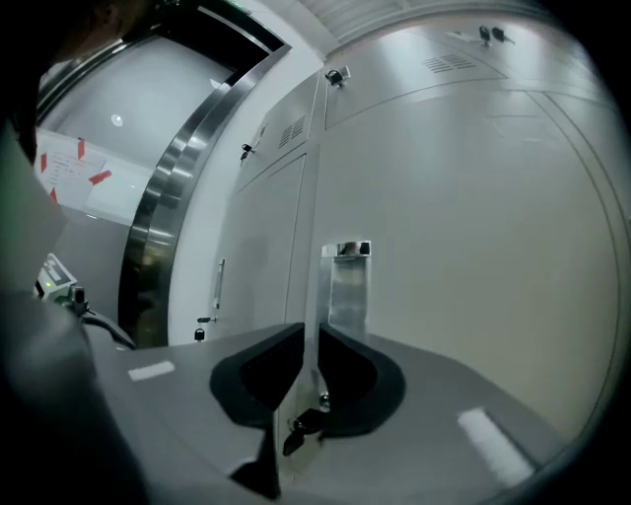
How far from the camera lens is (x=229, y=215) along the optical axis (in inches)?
13.66

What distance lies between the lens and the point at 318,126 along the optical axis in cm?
19.3

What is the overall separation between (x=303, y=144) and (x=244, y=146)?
0.855 feet

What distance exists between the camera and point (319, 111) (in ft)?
0.677

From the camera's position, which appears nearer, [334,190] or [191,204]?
[334,190]

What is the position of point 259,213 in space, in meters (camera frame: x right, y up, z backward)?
(-0.092, 0.060, -0.231)

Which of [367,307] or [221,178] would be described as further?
[221,178]

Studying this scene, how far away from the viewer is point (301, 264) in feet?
0.479

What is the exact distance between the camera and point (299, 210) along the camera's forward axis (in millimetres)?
169

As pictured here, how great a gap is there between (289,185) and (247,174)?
0.224 m

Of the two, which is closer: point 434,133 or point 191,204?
point 434,133

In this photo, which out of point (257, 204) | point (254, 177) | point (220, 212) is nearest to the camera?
point (257, 204)

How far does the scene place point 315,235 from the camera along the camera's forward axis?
142mm

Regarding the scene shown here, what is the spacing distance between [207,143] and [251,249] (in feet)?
1.324

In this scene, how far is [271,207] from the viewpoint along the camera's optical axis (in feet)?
0.693

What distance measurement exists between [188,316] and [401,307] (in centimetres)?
45.0

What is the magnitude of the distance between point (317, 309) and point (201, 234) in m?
0.382

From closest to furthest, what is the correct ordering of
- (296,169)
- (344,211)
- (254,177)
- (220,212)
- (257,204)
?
(344,211) < (296,169) < (257,204) < (254,177) < (220,212)

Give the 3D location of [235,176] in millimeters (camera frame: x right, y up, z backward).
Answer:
(-256, 235, -410)

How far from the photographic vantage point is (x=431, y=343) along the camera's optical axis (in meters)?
0.066

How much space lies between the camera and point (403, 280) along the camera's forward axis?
0.086 m

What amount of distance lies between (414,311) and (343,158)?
0.154m

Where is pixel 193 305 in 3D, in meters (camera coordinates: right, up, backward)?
(-0.312, -0.140, -0.305)
